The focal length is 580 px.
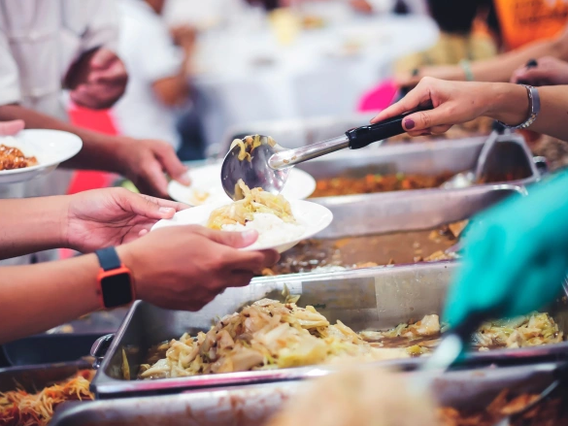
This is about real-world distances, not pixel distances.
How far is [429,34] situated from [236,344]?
5.04 m

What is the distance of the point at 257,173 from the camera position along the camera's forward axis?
6.85 feet

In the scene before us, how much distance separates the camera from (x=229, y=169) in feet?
6.69

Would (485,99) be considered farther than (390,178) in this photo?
No

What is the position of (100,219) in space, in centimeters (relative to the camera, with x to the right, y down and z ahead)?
(-57, 2, 176)

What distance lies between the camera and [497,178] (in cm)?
311

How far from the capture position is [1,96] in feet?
8.68

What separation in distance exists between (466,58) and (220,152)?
2.91 metres

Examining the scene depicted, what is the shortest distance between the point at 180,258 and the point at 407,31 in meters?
5.27

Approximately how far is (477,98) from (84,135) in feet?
5.50

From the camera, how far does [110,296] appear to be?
132cm

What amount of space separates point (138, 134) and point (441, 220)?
3322 mm

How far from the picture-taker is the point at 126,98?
5.00 metres

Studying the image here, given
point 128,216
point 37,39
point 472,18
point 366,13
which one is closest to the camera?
point 128,216

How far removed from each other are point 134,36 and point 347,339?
4096mm

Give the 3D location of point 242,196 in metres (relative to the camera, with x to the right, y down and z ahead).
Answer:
(-0.15, -0.06, 2.00)

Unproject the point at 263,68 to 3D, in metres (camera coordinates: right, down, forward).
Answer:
(-0.19, -1.34, 5.34)

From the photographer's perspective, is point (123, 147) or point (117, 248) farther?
point (123, 147)

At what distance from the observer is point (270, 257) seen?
1.46 meters

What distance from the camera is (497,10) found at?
5.02 metres

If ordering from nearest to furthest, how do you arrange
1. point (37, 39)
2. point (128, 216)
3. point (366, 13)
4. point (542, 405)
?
point (542, 405), point (128, 216), point (37, 39), point (366, 13)

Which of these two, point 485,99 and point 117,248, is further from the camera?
point 485,99

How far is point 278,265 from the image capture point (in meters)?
2.42
